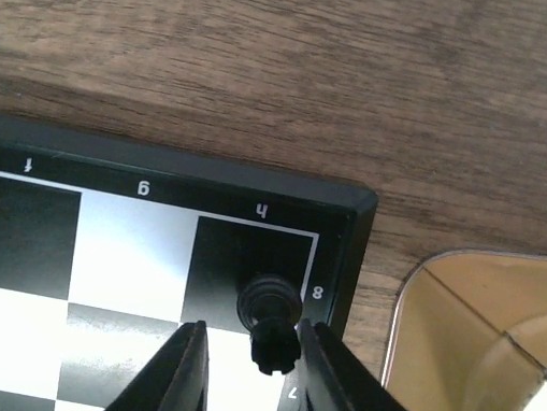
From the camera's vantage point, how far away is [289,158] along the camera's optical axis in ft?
0.416

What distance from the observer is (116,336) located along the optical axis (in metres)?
0.117

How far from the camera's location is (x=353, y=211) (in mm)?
114

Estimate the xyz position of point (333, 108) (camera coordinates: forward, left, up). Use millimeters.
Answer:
(124, -18, 29)

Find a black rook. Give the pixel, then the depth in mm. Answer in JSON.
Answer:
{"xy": [270, 316], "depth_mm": 99}

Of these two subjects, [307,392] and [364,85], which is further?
[364,85]

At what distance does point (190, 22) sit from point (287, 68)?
0.031 m

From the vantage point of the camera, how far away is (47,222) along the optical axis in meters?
0.109

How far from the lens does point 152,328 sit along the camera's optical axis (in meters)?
0.117

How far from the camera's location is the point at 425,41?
0.401 ft

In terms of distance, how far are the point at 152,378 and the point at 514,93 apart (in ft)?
0.408

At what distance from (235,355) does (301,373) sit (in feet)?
0.095

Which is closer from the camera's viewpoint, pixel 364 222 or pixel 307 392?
pixel 307 392

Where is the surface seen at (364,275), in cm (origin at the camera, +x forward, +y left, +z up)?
(13.5, -2.9, -2.2)

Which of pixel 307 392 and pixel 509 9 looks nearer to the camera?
pixel 307 392

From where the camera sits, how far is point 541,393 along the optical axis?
0.081 metres

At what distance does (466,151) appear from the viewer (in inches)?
5.09

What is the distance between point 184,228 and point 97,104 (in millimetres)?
47
